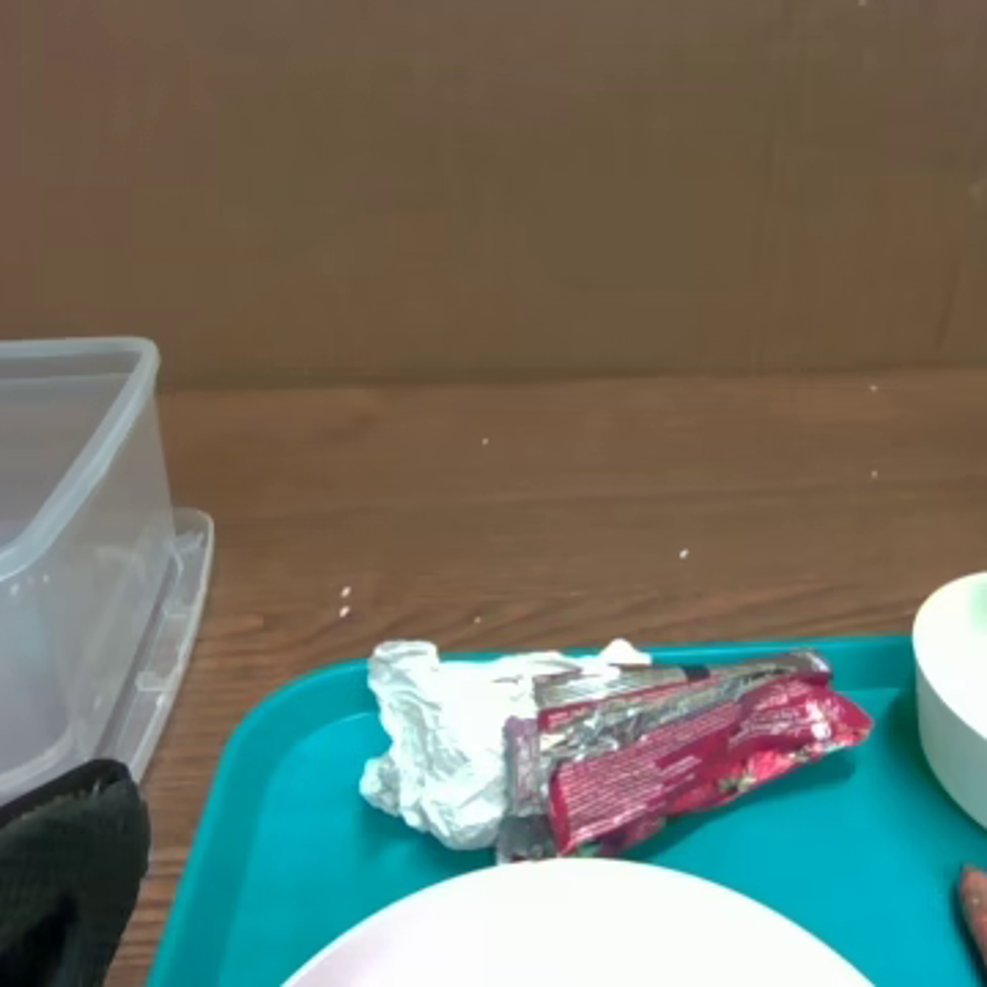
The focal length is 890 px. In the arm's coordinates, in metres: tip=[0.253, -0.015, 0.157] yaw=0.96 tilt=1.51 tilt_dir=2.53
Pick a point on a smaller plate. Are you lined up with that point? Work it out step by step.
Smaller plate: pixel (549, 922)
Spot straight below the gripper: below the picture
Offset right in the picture: about -0.003 m
Offset up in the picture: about 0.086 m
Picture right, in the arm's axes = (cos(yaw), sin(yaw)) = (cos(0.96), sin(0.96)) = (0.574, 0.819)
Picture up, in the arm's axes = (-sin(yaw), cos(yaw)) = (-0.819, 0.574)
Move = offset right * picture right + offset up * picture up = -0.003 * (0.574, 0.819) + 0.086 * (-0.819, 0.574) = (-0.072, 0.047) m
New position = tip + move = (0.253, -0.015) + (-0.072, 0.047) = (0.181, 0.032) m
Length of the move = sqrt((-0.072)^2 + 0.047^2) = 0.086 m
Lined up (within 0.02 m)? 0.086 >= 0.02, so no
